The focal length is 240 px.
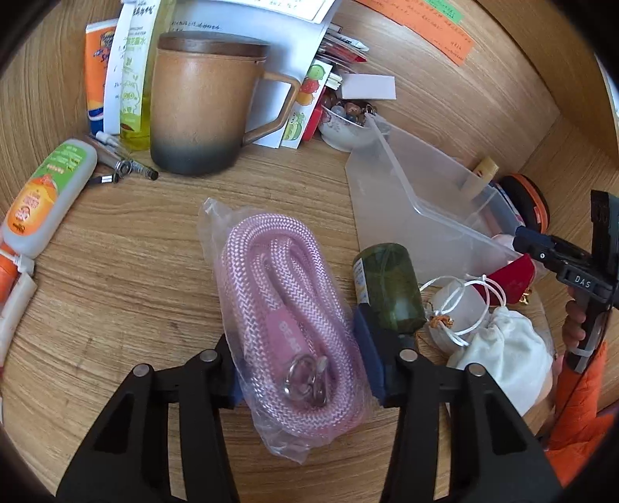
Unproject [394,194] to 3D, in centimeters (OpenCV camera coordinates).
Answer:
(5.7, -3.8, 15.0)

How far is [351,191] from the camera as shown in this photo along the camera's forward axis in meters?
0.236

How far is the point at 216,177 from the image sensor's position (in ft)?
0.615

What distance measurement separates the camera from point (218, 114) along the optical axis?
5.49 inches

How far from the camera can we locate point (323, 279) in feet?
0.362

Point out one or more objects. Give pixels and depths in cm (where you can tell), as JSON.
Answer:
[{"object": "clear plastic bin", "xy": [391, 186]}, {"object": "bagged pink rope", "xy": [286, 310]}, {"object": "green bottle", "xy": [391, 286], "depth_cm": 13.1}, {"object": "white drawstring pouch", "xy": [507, 348]}]

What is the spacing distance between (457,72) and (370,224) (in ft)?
1.136

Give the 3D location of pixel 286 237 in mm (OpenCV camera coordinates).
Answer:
(-11, -6, 110)

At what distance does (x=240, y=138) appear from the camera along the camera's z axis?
18.4 cm

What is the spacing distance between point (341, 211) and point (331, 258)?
0.058 m

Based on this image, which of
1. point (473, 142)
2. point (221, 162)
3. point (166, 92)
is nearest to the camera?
point (166, 92)

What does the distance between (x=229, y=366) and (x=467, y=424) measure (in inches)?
3.27

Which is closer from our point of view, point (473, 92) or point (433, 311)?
point (433, 311)

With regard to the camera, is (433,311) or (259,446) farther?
(433,311)

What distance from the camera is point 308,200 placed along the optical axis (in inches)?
8.28

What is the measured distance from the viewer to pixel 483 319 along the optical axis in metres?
0.128

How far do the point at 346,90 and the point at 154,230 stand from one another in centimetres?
25.2

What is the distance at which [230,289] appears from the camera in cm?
8.9
